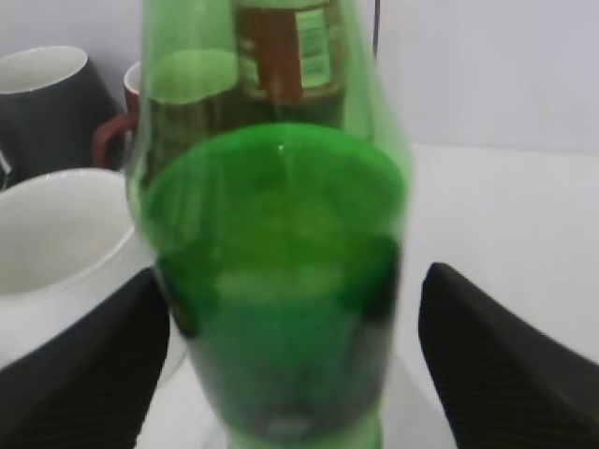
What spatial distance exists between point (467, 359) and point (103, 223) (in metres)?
0.19

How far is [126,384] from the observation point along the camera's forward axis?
9.5cm

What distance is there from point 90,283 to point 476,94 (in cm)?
29.3

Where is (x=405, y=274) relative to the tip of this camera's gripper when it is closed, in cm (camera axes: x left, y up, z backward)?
(-6.9, -1.8, -17.7)

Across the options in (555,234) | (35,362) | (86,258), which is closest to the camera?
(35,362)

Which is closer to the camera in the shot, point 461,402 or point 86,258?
point 461,402

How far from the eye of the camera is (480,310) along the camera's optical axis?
0.310 feet

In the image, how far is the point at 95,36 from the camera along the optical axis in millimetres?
388

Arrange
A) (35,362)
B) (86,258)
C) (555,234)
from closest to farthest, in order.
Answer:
(35,362), (86,258), (555,234)

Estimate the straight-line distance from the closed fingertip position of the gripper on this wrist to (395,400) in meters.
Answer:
0.16

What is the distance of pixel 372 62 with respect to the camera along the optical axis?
34.3 centimetres

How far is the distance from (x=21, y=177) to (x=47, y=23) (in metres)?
0.13

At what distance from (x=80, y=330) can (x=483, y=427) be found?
79 millimetres

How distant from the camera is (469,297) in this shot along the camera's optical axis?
9.9 centimetres

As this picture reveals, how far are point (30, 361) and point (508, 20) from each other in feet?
1.07

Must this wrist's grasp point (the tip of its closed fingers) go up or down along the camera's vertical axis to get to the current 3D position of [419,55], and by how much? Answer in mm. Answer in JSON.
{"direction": "up", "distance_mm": 136}

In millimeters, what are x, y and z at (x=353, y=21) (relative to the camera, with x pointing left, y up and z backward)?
(-36, 131, -326)

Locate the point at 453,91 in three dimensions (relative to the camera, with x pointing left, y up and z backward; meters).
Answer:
(-0.114, 0.087, -0.347)

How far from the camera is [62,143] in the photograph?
0.34 m

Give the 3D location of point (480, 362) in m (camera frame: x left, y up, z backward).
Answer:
(-0.034, -0.030, -0.089)

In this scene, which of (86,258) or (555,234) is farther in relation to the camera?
(555,234)

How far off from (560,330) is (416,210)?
11.9 cm

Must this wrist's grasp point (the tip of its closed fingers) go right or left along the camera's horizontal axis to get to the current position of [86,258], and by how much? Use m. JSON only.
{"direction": "left", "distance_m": 0.109}

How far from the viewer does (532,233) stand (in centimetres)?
31.5

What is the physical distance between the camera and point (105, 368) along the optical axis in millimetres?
85

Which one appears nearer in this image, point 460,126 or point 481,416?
point 481,416

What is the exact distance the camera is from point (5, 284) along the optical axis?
0.721 ft
